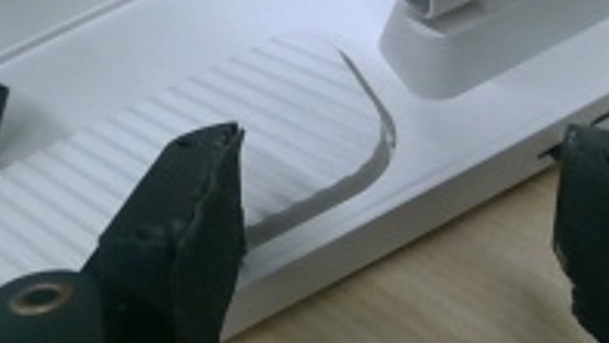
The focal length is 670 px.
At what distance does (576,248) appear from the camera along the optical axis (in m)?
0.09

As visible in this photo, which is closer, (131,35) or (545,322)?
(545,322)

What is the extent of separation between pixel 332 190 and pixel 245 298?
1.06 inches

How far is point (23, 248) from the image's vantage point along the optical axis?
0.11 metres

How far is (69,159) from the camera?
0.391 ft

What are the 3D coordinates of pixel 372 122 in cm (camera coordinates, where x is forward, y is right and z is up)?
(10.2, 1.1, 0.8)

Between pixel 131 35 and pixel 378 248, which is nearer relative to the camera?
pixel 378 248

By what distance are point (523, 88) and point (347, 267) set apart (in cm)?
4.5

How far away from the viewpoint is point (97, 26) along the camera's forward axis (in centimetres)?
15.7

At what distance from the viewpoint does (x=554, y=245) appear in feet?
0.30

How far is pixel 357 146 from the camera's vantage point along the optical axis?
10.1 centimetres

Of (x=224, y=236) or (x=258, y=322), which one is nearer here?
(x=224, y=236)

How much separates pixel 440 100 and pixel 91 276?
7.5 cm

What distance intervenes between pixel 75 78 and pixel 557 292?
4.11 inches

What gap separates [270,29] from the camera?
0.14 metres

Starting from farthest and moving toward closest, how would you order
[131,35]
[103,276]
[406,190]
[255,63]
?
[131,35]
[255,63]
[406,190]
[103,276]

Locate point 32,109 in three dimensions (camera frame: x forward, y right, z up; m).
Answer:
(0.140, -0.055, 0.013)

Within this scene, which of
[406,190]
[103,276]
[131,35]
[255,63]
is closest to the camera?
[103,276]

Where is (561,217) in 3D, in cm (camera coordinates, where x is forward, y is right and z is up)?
(8.8, 3.4, -0.6)

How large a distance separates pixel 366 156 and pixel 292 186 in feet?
0.04

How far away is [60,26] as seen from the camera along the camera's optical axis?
0.527 ft

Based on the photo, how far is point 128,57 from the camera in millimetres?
144

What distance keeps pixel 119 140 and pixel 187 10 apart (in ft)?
0.15
